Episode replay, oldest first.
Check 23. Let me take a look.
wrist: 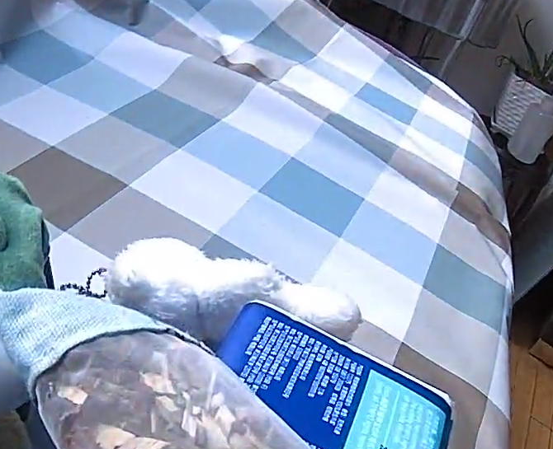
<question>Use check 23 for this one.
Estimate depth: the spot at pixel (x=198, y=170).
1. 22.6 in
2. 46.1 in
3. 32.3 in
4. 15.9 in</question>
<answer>4. 15.9 in</answer>
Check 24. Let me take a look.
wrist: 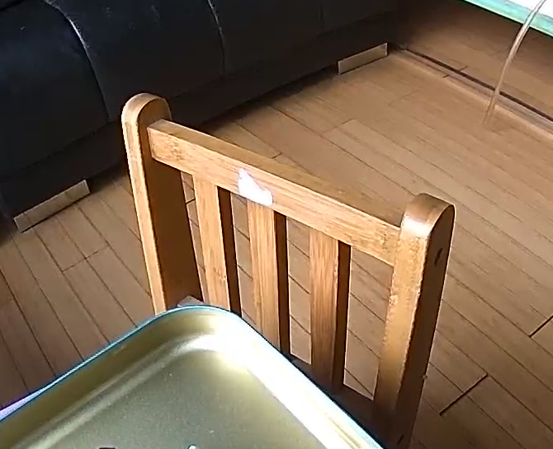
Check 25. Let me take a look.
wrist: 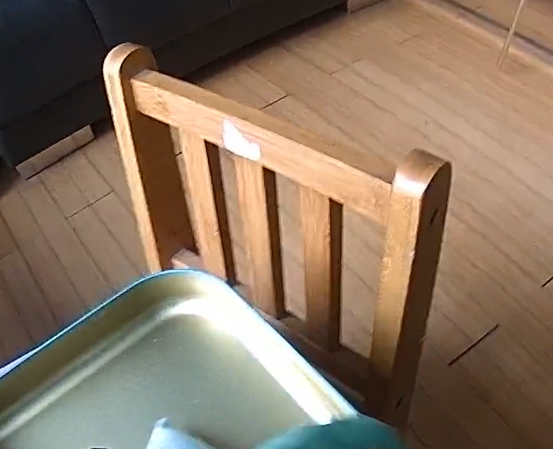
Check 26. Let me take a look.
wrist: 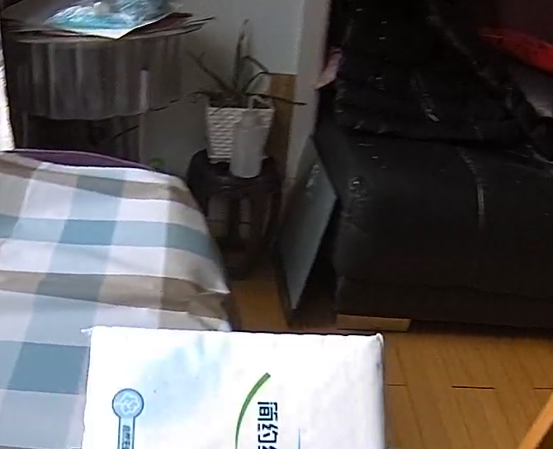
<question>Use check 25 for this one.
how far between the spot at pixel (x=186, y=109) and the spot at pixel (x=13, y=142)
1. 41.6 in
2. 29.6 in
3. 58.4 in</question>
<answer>2. 29.6 in</answer>
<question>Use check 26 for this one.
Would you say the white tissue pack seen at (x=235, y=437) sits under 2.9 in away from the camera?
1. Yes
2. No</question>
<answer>2. No</answer>
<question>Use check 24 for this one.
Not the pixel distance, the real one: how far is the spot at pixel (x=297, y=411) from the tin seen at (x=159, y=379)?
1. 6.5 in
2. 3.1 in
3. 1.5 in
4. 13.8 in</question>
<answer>2. 3.1 in</answer>
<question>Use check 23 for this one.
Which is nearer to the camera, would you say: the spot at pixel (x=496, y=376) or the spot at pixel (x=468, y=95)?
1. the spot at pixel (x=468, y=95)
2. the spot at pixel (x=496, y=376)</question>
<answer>2. the spot at pixel (x=496, y=376)</answer>
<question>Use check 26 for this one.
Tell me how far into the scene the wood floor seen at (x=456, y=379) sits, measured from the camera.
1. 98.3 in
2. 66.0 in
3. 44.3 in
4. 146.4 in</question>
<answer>3. 44.3 in</answer>
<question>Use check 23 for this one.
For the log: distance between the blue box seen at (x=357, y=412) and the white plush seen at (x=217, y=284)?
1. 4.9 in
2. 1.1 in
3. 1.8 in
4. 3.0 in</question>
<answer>4. 3.0 in</answer>
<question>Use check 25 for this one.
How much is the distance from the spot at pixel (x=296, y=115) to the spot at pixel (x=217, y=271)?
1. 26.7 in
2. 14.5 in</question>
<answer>1. 26.7 in</answer>
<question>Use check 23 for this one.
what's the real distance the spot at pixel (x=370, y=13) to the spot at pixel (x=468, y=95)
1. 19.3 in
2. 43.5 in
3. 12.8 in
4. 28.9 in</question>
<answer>3. 12.8 in</answer>
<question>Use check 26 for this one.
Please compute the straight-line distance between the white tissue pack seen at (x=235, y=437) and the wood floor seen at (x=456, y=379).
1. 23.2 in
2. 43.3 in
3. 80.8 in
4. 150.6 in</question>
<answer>2. 43.3 in</answer>
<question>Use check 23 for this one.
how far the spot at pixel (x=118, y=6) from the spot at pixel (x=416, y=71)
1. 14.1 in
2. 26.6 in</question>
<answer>1. 14.1 in</answer>
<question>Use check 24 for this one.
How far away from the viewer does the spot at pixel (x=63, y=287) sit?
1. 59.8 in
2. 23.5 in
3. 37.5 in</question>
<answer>3. 37.5 in</answer>
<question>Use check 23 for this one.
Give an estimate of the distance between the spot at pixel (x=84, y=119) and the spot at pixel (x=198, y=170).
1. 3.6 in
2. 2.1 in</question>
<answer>1. 3.6 in</answer>
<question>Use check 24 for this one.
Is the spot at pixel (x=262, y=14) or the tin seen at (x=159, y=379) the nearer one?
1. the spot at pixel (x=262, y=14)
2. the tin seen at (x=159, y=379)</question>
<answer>2. the tin seen at (x=159, y=379)</answer>
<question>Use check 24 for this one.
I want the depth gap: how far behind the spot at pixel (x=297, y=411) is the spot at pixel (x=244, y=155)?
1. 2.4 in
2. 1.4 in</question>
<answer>1. 2.4 in</answer>
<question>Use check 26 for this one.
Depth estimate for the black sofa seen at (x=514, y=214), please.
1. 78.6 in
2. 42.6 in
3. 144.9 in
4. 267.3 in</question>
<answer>2. 42.6 in</answer>
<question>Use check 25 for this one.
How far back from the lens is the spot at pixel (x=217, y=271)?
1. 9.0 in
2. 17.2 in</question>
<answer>2. 17.2 in</answer>
